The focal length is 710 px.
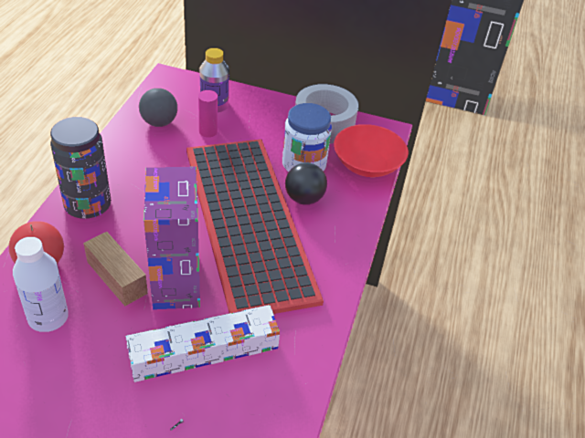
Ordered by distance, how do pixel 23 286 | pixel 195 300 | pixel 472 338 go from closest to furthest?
1. pixel 23 286
2. pixel 195 300
3. pixel 472 338

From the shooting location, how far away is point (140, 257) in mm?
1020

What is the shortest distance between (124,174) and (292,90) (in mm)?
505

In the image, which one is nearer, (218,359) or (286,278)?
(218,359)

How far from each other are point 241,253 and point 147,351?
8.60 inches

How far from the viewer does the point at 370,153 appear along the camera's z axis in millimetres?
1219

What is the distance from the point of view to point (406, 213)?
2.068 m

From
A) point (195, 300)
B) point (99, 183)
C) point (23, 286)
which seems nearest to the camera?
point (23, 286)

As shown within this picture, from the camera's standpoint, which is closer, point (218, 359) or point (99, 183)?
point (218, 359)

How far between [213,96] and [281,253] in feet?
1.054

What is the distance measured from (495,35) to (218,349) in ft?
5.587

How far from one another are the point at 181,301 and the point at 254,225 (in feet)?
0.573

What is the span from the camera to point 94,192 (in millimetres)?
1030

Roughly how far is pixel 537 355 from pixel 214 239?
1.059 metres

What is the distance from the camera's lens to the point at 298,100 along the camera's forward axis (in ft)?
4.058

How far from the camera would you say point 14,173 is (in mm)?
2056

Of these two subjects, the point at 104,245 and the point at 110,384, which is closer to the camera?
the point at 110,384

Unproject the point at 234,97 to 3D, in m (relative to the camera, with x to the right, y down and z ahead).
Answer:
(-0.108, -0.227, 1.311)

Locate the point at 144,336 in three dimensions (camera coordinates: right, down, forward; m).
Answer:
(-0.184, 0.146, 0.878)

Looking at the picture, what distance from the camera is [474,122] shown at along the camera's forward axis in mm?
2407

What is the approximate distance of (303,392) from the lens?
885 millimetres

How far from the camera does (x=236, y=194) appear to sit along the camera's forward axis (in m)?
1.103

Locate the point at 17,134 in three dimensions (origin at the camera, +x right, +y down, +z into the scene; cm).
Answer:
(-84.8, -26.1, 217.9)
